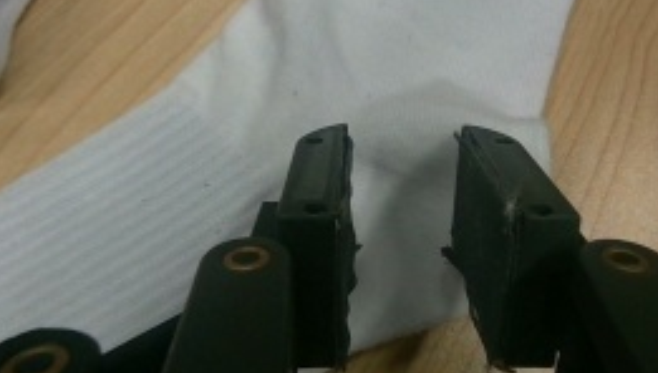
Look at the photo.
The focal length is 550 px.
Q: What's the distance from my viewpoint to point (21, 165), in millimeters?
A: 126 mm, roughly.
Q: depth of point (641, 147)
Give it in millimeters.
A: It's about 122 mm away.
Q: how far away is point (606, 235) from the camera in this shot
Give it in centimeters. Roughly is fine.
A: 12 cm or so.
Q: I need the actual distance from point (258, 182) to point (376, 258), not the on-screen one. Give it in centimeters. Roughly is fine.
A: Roughly 3 cm in a straight line.
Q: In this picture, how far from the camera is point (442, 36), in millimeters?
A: Around 130 mm.
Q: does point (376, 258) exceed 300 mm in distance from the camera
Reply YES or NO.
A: NO
